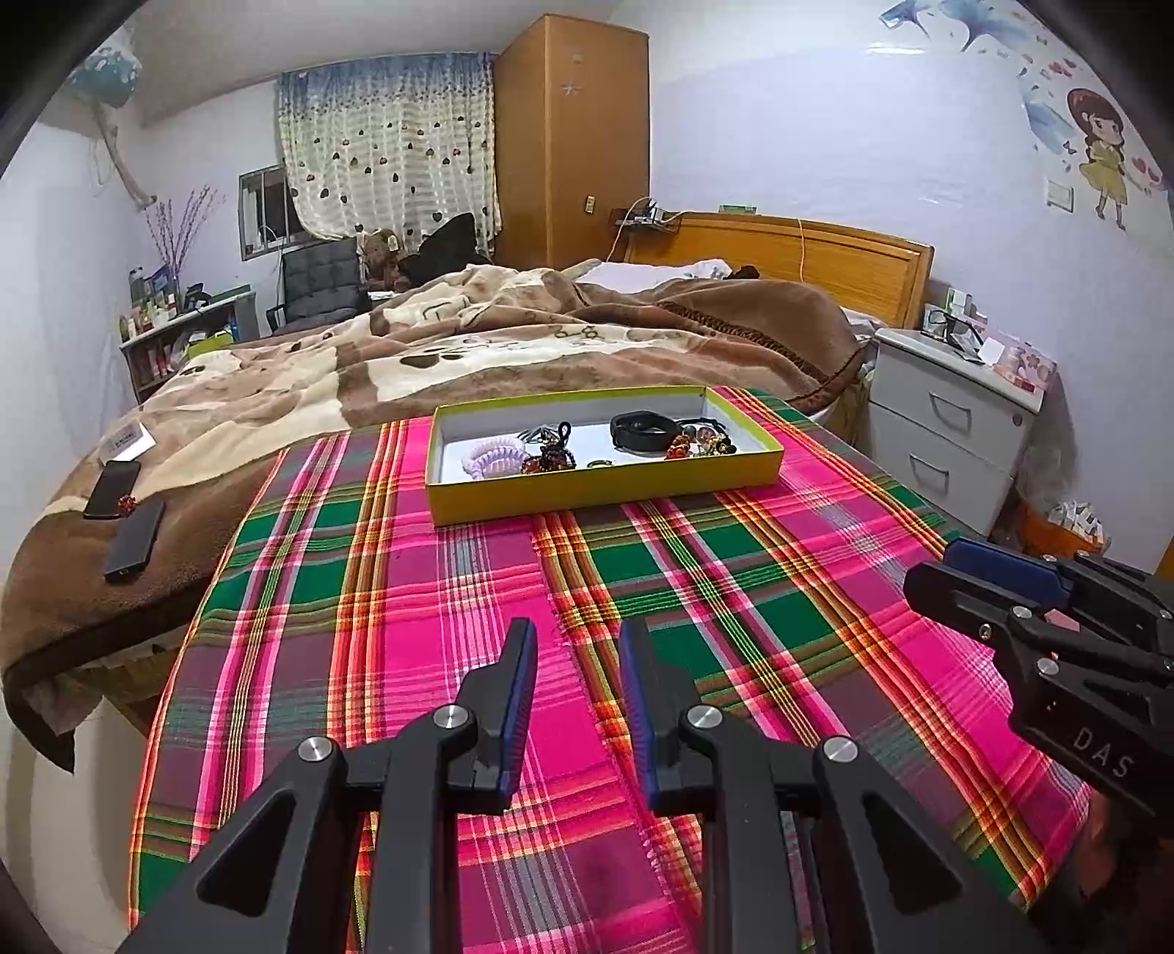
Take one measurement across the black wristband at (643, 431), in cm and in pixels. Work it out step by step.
Actual size ≈ 6.4 cm
Edge pixels: (610, 431), (681, 431)
Size in pixels = 681 - 610 = 71 px
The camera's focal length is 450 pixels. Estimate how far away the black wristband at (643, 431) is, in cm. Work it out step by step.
Depth = focal length · actual size / size in pixels = 450 · 6.4 / 71 = 40.6 cm
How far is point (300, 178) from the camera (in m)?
1.591
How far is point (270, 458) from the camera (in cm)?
52.7
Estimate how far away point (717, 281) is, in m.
1.044
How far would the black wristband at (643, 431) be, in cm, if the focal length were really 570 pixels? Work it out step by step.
Depth = focal length · actual size / size in pixels = 570 · 6.4 / 71 = 51.4 cm
